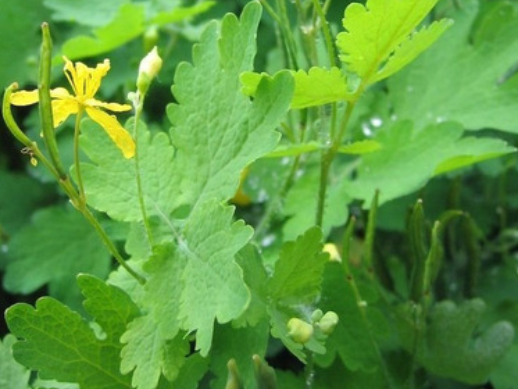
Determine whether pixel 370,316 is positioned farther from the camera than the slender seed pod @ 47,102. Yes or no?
Yes.

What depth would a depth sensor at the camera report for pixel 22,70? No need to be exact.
Maybe 273 millimeters.

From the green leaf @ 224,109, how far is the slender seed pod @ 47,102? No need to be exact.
They're about 26 millimeters apart.

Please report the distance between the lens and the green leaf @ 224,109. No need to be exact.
Looks like 186 millimeters.

